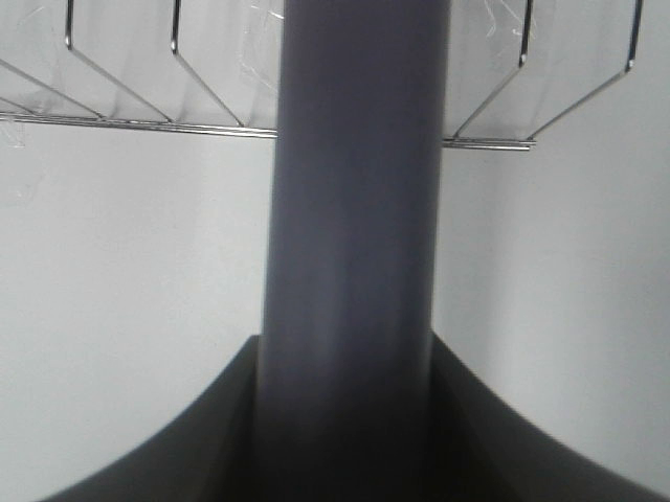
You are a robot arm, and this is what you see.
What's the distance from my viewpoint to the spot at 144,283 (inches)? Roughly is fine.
11 inches
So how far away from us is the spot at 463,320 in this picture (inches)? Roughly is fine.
11 inches
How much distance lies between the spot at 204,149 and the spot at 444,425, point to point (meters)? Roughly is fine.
0.23 meters
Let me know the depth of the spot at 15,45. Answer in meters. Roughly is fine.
0.29 meters
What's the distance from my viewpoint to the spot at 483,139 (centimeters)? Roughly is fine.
27 centimeters
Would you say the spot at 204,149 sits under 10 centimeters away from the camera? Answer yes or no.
no
